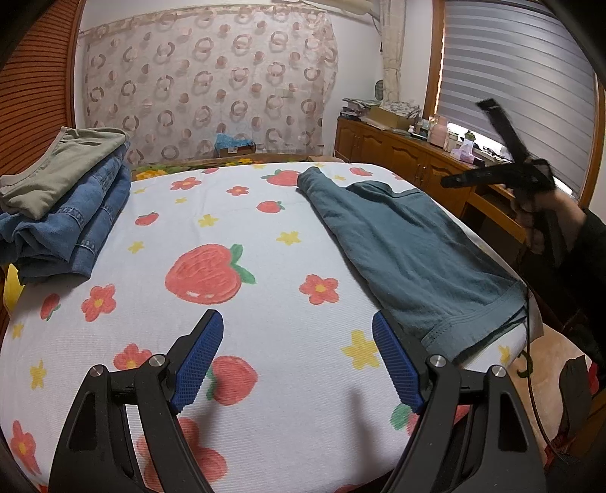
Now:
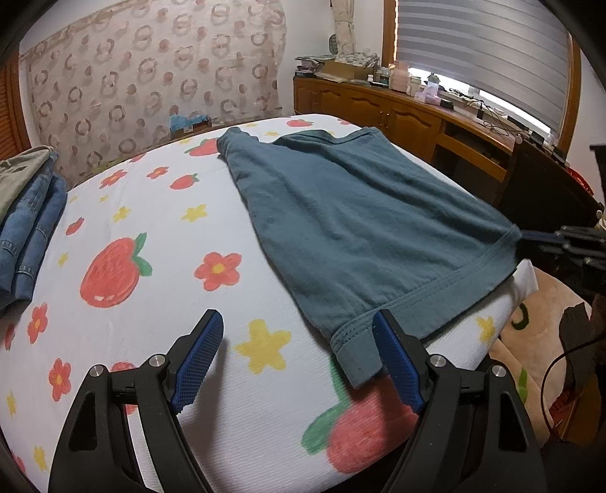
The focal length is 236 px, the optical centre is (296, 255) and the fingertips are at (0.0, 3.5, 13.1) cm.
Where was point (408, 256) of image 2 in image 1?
[457, 295]
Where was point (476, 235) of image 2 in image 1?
[497, 282]
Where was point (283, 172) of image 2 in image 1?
[368, 218]
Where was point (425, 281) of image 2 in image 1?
[467, 313]
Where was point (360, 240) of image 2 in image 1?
[425, 281]
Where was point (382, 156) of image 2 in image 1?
[431, 212]
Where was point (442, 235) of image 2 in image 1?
[477, 281]
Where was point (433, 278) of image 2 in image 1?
[472, 311]
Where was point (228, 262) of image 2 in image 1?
[328, 284]
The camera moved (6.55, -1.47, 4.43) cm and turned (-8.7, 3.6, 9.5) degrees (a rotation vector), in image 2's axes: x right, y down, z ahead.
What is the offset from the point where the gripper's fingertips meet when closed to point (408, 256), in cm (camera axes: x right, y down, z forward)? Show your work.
Match in image 1: (457, 295)
Lens distortion: too large to triangulate
Depth ≈ 15.8 cm
Right of the camera ≈ 8.2 cm
Down from the camera ≈ 0.1 cm
From the fingertips = (right, down, depth) − fingertips = (8.2, 0.1, 15.8) − (0.0, 3.5, 13.1) = (8.2, -3.4, 2.7) cm
Would the fingertips close on that exact spot? no
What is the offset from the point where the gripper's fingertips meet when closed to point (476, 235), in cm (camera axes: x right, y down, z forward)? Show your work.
Match in image 1: (497, 282)
Lens distortion: too large to triangulate
Depth ≈ 17.0 cm
Right of the camera ≈ 16.7 cm
Down from the camera ≈ -1.9 cm
From the fingertips = (right, down, depth) − fingertips = (16.7, -1.9, 17.0) − (0.0, 3.5, 13.1) = (16.7, -5.4, 3.9) cm
Would the fingertips close on that exact spot? no
